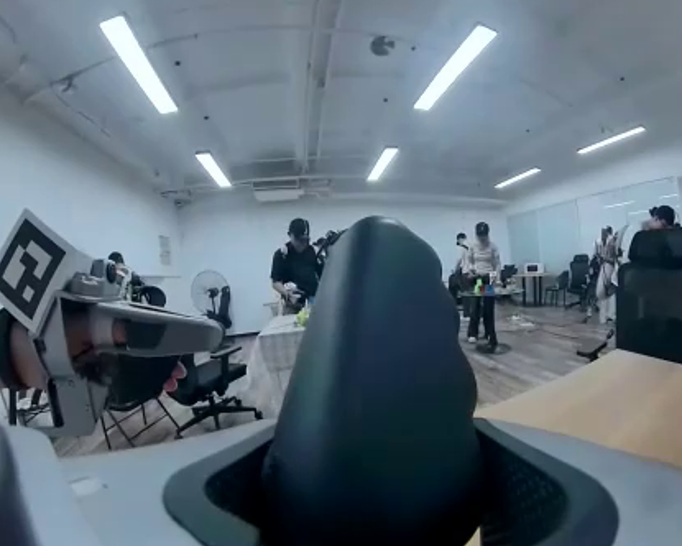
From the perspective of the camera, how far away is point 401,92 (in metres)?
3.032

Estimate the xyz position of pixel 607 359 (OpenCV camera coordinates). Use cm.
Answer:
(71.4, 22.3, 41.1)

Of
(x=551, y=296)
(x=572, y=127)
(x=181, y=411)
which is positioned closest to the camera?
(x=181, y=411)

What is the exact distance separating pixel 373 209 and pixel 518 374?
439.2 centimetres

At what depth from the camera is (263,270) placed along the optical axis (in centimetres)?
500.7

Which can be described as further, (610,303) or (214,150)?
(214,150)

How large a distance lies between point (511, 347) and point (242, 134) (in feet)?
15.922

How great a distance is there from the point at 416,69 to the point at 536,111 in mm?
2302

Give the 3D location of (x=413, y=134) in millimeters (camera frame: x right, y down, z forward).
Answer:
(1214, -2527, 4054)

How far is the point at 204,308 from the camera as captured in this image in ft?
14.355

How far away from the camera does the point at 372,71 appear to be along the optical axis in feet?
8.677

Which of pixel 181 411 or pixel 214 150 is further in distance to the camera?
pixel 214 150

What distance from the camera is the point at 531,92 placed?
102.65 inches

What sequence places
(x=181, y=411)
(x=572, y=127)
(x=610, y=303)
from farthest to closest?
(x=572, y=127) > (x=610, y=303) > (x=181, y=411)

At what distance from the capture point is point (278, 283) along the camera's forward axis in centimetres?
216.8

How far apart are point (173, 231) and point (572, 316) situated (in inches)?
303.38

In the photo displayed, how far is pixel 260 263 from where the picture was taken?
5.006 m

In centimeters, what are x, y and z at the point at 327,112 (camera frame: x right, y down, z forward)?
(-26.0, -239.2, 344.3)

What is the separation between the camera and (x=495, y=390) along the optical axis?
164.1 centimetres

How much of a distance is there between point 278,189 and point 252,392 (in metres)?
3.649

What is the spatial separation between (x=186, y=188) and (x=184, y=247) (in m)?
1.197

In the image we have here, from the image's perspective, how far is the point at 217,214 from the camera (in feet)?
16.274
